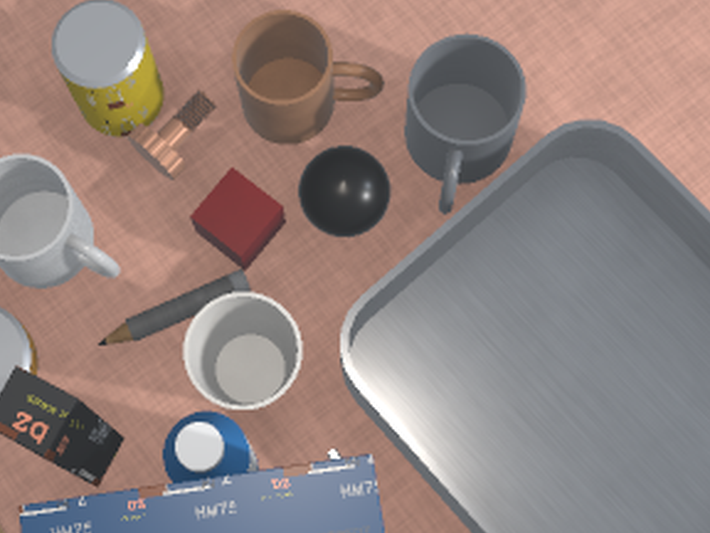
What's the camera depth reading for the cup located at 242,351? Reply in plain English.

I'd estimate 117.6 centimeters.

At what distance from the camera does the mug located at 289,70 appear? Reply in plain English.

Roughly 122.3 centimeters from the viewpoint.

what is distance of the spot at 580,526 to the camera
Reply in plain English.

Roughly 115.0 centimeters from the viewpoint.

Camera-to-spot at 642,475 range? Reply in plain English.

115.7 centimeters from the camera.

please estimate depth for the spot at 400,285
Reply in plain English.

Approximately 115.9 centimeters.

